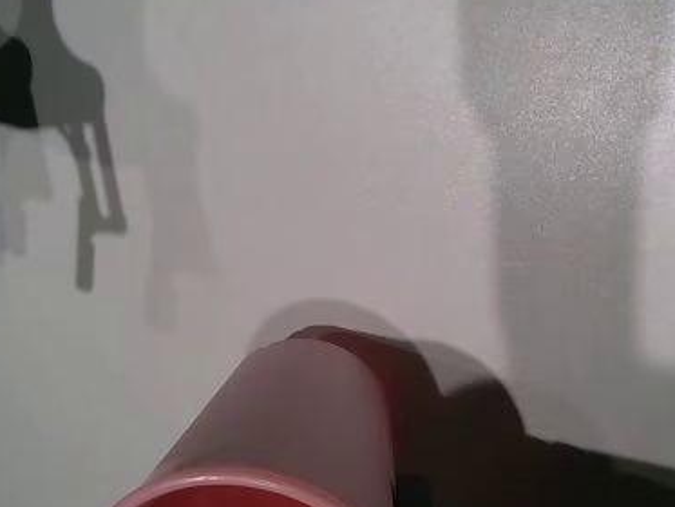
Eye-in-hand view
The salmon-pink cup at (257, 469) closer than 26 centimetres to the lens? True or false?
true

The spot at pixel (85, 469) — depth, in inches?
11.4 inches

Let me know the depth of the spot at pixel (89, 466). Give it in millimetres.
288 millimetres

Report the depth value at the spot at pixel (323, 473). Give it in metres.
0.138 metres

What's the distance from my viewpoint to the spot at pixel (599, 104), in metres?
0.172 metres

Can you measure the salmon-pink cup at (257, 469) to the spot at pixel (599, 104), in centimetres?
11.7 centimetres

